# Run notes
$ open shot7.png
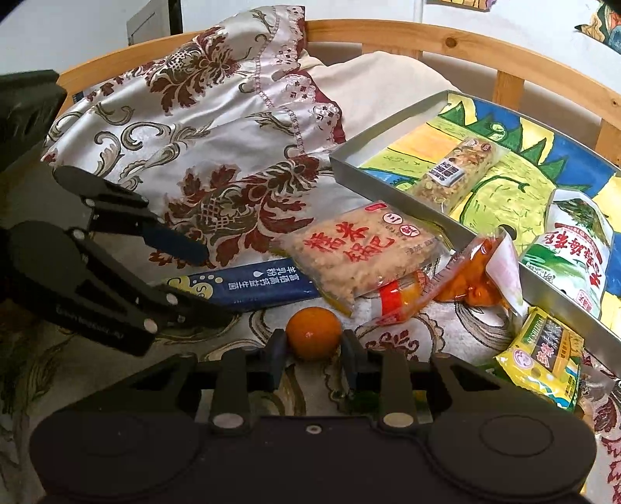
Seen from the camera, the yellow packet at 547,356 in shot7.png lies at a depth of 4.4 inches.
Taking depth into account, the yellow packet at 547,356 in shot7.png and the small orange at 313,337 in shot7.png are 5.0 inches apart.
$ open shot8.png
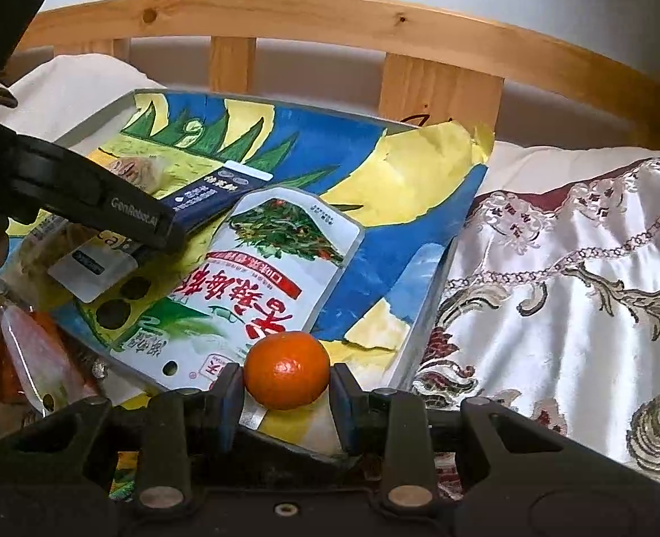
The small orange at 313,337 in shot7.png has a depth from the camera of 5.4 inches.
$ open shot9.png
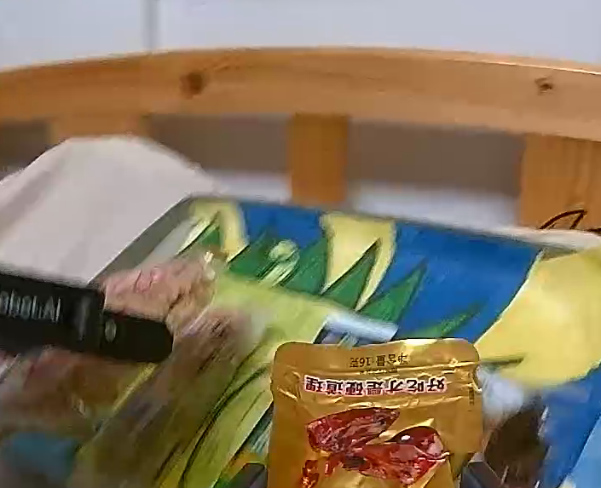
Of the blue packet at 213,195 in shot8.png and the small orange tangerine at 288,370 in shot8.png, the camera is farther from the blue packet.
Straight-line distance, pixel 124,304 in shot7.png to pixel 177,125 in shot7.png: 13.9 inches.
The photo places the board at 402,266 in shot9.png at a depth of 16.3 inches.
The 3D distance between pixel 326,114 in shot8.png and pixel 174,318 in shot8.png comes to 8.3 inches.
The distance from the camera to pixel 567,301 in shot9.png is 14.0 inches.
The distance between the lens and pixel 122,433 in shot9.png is 12.5 inches.
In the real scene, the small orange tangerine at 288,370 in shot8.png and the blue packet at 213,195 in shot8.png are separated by 7.1 inches, point to point.
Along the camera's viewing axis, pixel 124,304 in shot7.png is 4.1 inches out.
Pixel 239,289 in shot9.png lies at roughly 17.4 inches from the camera.
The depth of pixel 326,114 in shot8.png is 13.1 inches.
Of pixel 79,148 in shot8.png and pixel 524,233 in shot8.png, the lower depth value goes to pixel 524,233 in shot8.png.
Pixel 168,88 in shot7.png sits 12.6 inches from the camera.
